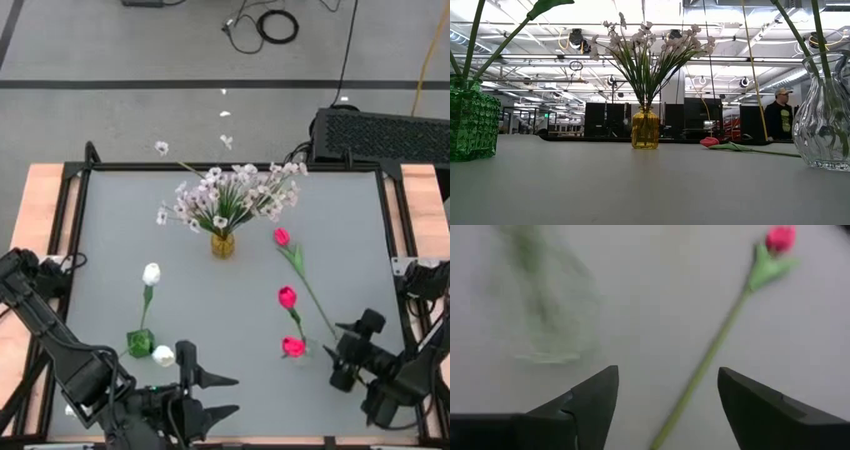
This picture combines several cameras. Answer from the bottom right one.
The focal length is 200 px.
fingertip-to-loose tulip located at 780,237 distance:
0.289 m
